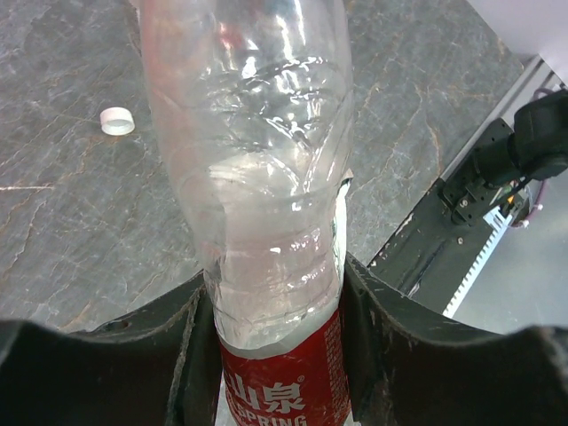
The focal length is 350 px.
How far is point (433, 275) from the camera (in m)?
0.448
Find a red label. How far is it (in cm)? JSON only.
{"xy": [296, 388], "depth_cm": 10.0}
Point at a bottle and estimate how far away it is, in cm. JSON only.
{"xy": [249, 83], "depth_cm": 9.2}
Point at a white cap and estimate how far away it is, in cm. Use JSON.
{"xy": [117, 122], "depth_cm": 34.5}
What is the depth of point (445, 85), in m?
0.543
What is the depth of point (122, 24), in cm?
39.3
